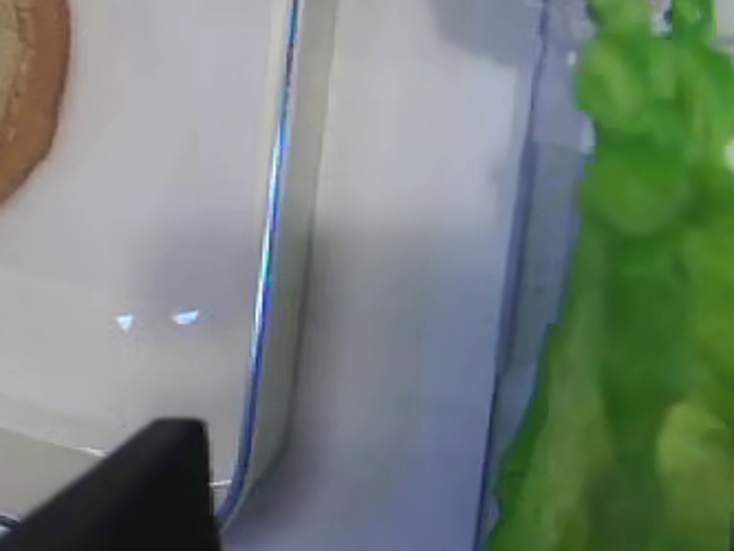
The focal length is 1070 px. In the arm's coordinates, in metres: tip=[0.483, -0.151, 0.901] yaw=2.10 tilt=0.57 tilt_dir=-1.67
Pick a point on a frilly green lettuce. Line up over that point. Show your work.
Frilly green lettuce: at (677, 331)
Going straight down, the gripper lands at: (532, 448)
Offset right in the image ≈ 0.020 m
Offset up in the image ≈ 0.016 m
Image right, in the arm's axes = (cos(yaw), sin(yaw)) = (cos(2.10), sin(2.10)) = (-0.505, 0.863)
Image up, in the arm's axes = (-sin(yaw), cos(yaw)) = (-0.863, -0.505)
Move = offset right * image right + offset up * image up = 0.020 * (-0.505, 0.863) + 0.016 * (-0.863, -0.505) = (-0.024, 0.009) m
Target = tip + move = (0.483, -0.151) + (-0.024, 0.009) = (0.459, -0.142) m
Length of the move = sqrt((-0.024)^2 + 0.009^2) = 0.026 m
Lined up before the move (within 0.02 m)? 0.026 >= 0.02, so no
